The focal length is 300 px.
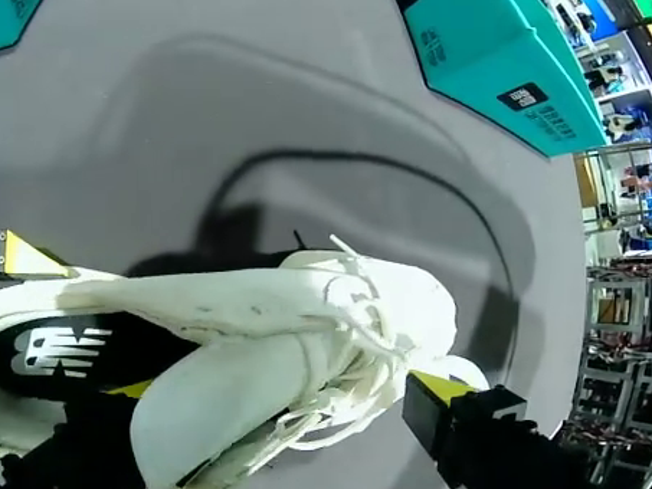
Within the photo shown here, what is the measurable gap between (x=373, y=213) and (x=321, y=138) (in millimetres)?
69

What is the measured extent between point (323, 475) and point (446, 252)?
0.23 metres

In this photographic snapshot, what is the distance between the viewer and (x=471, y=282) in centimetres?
28.8

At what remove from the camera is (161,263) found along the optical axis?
0.16 metres

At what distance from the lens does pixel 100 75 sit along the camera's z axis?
14.5 cm

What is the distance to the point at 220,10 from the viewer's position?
0.19 m

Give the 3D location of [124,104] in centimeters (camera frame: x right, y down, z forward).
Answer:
(-12.9, -9.7, 15.4)

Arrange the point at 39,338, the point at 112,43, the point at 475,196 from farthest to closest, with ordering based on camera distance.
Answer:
the point at 475,196 → the point at 112,43 → the point at 39,338

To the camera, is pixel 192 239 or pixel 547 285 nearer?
pixel 192 239

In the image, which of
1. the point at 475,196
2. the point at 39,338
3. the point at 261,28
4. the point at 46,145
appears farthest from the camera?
the point at 475,196

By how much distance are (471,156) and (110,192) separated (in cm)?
34.2

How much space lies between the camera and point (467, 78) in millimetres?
261

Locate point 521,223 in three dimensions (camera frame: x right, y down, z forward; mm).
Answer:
(270, -33, 358)

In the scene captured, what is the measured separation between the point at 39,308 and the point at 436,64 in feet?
1.24

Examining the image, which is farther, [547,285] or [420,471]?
[547,285]

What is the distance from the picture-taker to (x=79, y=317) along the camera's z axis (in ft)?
0.34

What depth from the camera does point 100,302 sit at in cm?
10.4

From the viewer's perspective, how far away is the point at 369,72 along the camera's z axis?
25.2cm

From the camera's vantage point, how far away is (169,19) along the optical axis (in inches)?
6.69

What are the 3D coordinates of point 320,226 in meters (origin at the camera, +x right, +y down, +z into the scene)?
(-0.004, -0.013, 0.212)

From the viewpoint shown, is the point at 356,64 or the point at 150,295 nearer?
the point at 150,295

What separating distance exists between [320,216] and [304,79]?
113mm
